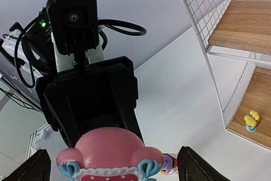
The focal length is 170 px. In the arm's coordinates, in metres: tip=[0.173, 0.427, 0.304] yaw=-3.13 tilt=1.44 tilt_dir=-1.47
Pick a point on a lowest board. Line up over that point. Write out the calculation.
Lowest board: at (257, 98)
Going straight down, the gripper lands at: (113, 160)
Offset right in the picture ≈ 0.196 m
Offset up in the picture ≈ 0.156 m
Picture right, in the arm's axes = (cos(yaw), sin(yaw)) = (cos(-3.13), sin(-3.13)) = (-1.000, -0.012)
Picture up, in the arm's axes = (-sin(yaw), cos(yaw)) = (0.012, -1.000)
Move = offset right * picture right + offset up * picture up = 0.196 * (-1.000, -0.012) + 0.156 * (0.012, -1.000) = (-0.194, -0.158) m
Target = tip + move = (0.173, 0.427) + (-0.194, -0.158) = (-0.021, 0.269) m
Distance to move = sqrt((-0.194)^2 + (-0.158)^2) = 0.250 m
Lined up before the move (within 0.02 m)? 0.250 >= 0.02, so no
